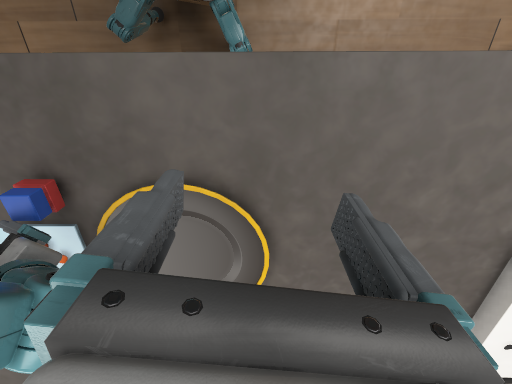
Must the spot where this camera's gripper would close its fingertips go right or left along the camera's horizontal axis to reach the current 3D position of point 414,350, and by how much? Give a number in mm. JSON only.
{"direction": "right", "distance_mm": 32}

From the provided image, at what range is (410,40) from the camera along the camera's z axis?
0.954 m

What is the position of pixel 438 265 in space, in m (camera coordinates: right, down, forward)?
(0.364, 0.147, 0.495)

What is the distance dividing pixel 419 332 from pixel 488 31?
137.5cm

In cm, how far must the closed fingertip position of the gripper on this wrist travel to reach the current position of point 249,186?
26.0

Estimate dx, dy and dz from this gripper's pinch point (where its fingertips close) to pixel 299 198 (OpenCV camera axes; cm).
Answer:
(7.1, 0.5, 27.0)

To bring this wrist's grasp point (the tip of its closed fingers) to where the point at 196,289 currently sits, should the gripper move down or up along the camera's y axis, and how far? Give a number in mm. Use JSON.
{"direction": "down", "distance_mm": 18}

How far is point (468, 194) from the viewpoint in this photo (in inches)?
16.47

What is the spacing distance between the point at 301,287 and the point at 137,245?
0.496 metres

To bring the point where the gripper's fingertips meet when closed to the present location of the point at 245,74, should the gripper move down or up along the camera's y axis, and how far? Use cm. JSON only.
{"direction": "up", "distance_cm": 16.4}

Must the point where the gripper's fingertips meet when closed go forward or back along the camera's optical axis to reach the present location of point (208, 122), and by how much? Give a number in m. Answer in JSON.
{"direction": "forward", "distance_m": 0.210}

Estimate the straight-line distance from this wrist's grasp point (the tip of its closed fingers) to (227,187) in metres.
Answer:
0.266

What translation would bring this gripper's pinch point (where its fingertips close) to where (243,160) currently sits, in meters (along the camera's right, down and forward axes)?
(-0.023, -0.056, 0.238)

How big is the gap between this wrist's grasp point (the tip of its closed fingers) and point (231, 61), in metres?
0.250

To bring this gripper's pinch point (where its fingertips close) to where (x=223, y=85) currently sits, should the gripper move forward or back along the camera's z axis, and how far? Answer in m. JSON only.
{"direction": "forward", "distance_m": 0.186}

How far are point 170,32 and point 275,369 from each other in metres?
1.150

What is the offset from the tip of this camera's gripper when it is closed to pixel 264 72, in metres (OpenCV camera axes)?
(0.008, -0.166, 0.178)

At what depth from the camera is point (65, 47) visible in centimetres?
96.9

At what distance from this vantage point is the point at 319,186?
412mm

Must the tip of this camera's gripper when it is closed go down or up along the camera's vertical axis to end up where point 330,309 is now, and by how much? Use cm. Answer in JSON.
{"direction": "down", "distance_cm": 2.4}
